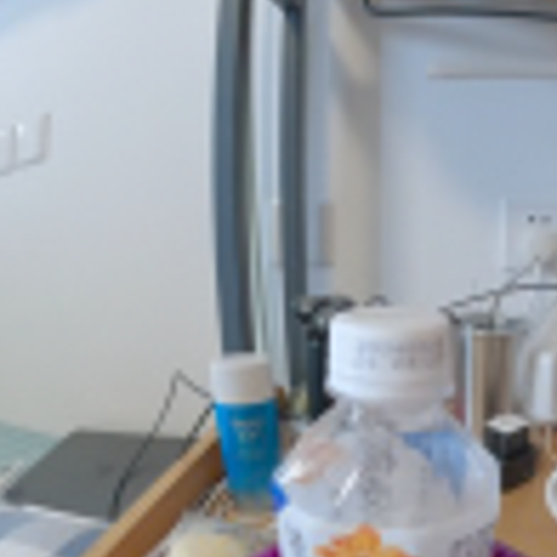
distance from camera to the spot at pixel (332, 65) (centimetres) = 65
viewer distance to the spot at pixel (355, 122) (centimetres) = 65
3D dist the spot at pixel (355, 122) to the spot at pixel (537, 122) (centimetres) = 24
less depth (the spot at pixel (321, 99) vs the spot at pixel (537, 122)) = spot at pixel (537, 122)
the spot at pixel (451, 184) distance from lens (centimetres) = 60
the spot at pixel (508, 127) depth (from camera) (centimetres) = 57
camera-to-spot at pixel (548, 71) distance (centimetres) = 54
